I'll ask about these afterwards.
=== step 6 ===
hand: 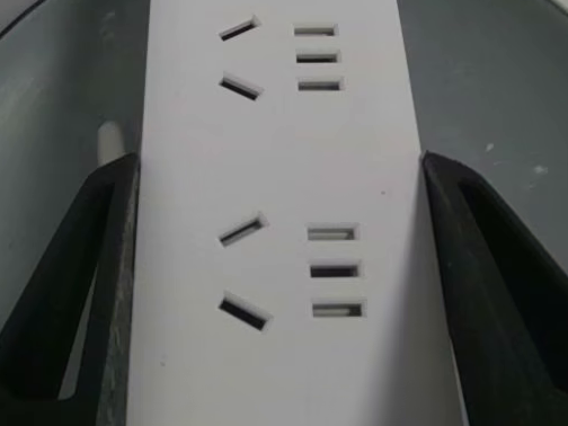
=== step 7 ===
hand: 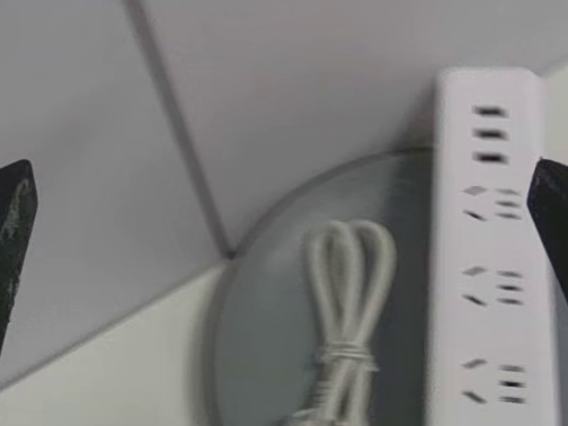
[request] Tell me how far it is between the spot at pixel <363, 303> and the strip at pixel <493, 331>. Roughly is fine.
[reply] Approximately 75 millimeters.
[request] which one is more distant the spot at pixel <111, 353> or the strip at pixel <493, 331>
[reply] The spot at pixel <111, 353>.
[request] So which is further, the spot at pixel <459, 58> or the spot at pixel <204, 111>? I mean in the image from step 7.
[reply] The spot at pixel <459, 58>.
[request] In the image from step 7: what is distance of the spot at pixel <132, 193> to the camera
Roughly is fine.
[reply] Approximately 319 millimeters.
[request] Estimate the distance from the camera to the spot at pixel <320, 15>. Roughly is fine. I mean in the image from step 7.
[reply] Approximately 308 millimeters.
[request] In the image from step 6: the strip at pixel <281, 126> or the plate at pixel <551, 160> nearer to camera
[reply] The strip.
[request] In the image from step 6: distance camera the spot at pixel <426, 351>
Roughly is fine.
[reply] Approximately 109 millimeters.
